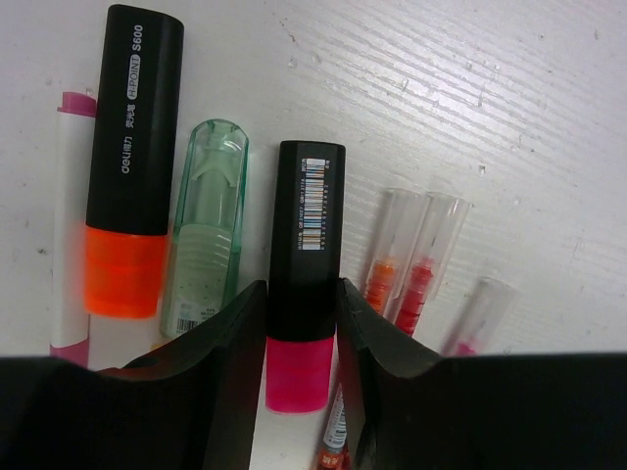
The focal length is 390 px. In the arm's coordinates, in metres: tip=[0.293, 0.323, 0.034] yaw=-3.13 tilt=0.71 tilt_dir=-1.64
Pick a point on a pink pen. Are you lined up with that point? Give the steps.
Pink pen: pixel (493, 298)
Going straight down, the gripper lands at: (301, 287)
Gap right in the image ≈ 0.082 m
Gap up in the image ≈ -0.010 m
Image right, in the arm's axes = (cos(yaw), sin(yaw)) = (cos(-3.13), sin(-3.13)) = (-1.000, -0.012)
Image up, in the arm's axes = (-sin(yaw), cos(yaw)) = (0.012, -1.000)
Move = gap right * image right + gap up * image up = 0.082 * (-1.000, -0.012) + (-0.010) * (0.012, -1.000) = (-0.082, 0.009) m
New position = tip + move = (0.293, 0.323) + (-0.082, 0.009) = (0.211, 0.332) m
Length of the move = sqrt((-0.082)^2 + 0.009^2) = 0.082 m
Lined up (within 0.02 m)? 0.082 >= 0.02, so no
